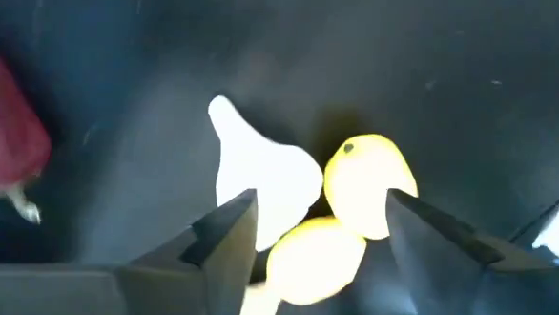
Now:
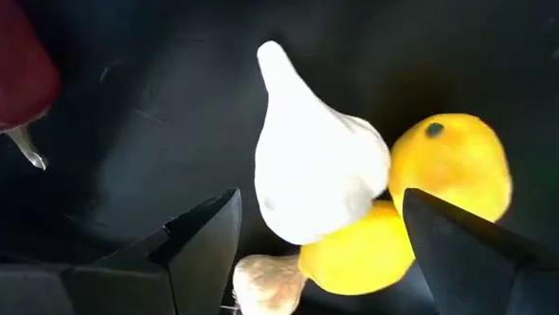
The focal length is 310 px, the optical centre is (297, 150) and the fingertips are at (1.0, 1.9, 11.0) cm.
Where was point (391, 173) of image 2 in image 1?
[325, 185]
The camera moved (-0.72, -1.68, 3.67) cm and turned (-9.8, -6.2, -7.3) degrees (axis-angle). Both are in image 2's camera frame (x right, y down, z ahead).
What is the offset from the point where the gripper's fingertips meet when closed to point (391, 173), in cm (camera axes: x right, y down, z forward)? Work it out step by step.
In image 1: (325, 185)
Lens distortion: small
Corrected for the turn = (325, 185) rotated by (9.8, 6.2, 7.3) degrees = (358, 137)
Parallax in y = 137 - 173 = -36 px
Pixels from centre = 137 - 150 = -13 px
Depth = (focal length · move down - pixels from centre · move ahead) / parallax = (310 · (-1.68) - (-13) · 3.67) / (-36) = (-520.8 - (-47.71)) / (-36) = -473.09 / (-36) = 13.1 cm
Right of the camera = (x - centre x) · depth / focal length = (391 - 297) · 13.1 / 310 = 4.0 cm
Down from the camera = (y - centre y) · depth / focal length = (173 - 150) · 13.1 / 310 = 1.0 cm
Offset = (right, down, depth) - fingertips = (4.0, 1.0, 13.1) - (1.0, 1.9, 11.0) = (3.0, -0.9, 2.1) cm
Between the fingers? no
